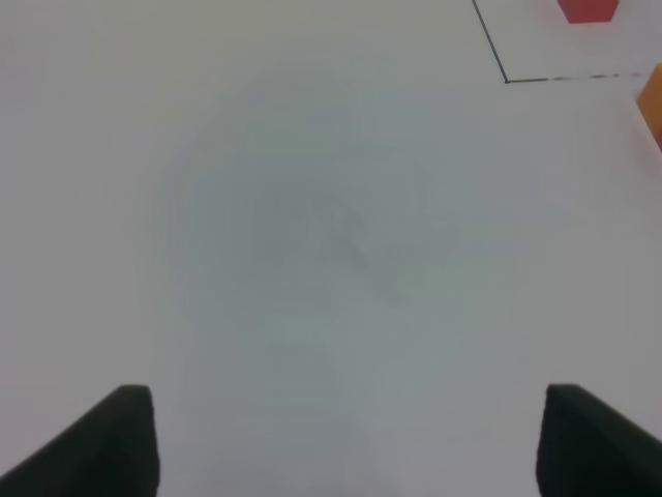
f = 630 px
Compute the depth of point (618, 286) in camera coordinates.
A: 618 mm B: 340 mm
B: 340 mm

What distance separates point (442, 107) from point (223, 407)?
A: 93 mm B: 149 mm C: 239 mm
C: 239 mm

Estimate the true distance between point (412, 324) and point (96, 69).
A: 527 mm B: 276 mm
B: 276 mm

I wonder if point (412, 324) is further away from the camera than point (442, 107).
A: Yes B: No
B: No

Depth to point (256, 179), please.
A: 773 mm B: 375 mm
B: 375 mm

